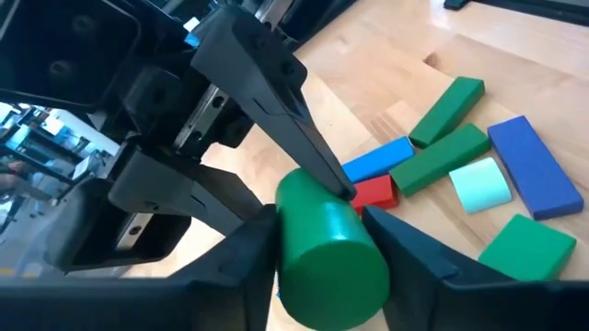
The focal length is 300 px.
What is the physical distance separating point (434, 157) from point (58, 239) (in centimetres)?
24.3

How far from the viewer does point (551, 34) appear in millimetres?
254

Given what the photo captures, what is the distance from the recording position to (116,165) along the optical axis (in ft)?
0.442

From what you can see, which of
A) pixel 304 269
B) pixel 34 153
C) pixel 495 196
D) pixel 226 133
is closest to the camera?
pixel 304 269

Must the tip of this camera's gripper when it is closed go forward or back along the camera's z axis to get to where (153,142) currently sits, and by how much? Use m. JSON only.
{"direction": "forward", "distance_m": 0.029}

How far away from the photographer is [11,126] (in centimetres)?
314.6

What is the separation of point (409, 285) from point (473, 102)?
0.237 m

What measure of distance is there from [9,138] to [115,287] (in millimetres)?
4371

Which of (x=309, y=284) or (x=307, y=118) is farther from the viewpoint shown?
(x=307, y=118)

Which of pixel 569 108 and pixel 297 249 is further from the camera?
pixel 569 108

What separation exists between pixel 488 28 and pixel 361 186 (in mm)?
213

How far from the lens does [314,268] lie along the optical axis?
0.250 feet

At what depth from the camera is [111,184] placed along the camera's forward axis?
5.43 inches

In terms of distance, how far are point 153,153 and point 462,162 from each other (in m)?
0.213

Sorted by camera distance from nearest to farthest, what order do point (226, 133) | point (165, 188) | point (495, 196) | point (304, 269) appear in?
point (304, 269) → point (165, 188) → point (226, 133) → point (495, 196)

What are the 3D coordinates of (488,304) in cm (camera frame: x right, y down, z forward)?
(3.0, 2.2, 4.7)

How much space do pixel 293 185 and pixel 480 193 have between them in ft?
0.511

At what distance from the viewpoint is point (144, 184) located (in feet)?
0.402

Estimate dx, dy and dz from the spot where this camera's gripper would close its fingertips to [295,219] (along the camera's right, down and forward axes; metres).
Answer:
(-0.010, -0.004, -0.019)

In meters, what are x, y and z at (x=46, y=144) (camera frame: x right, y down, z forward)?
(-2.798, -0.264, 3.292)

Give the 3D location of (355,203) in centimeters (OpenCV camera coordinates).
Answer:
(5.0, 3.0, 25.3)

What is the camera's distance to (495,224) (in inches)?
7.74

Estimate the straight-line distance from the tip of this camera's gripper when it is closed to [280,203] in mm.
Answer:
17

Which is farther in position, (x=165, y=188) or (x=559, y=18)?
(x=559, y=18)

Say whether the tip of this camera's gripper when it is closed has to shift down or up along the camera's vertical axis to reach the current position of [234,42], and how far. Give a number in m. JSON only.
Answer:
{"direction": "up", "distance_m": 0.066}

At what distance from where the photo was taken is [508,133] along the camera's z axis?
0.212m

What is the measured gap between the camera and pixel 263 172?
38.0cm
